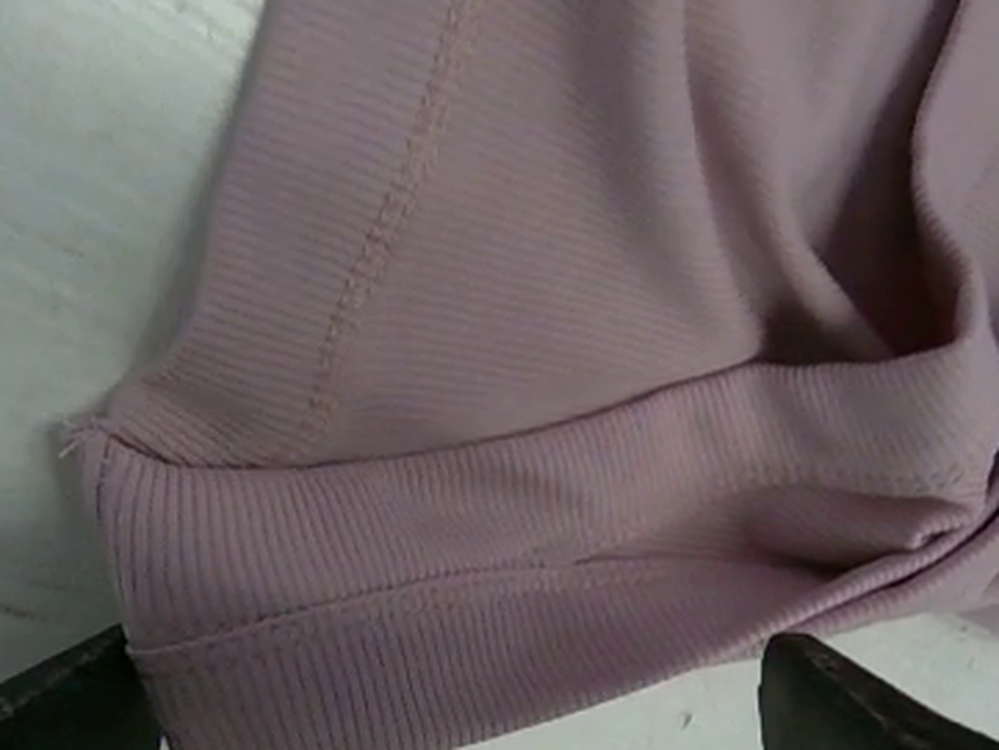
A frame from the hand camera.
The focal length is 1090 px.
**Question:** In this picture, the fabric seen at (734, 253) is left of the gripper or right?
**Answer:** right

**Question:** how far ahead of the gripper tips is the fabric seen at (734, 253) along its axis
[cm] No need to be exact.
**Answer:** 5

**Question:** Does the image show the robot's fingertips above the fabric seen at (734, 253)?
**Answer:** no

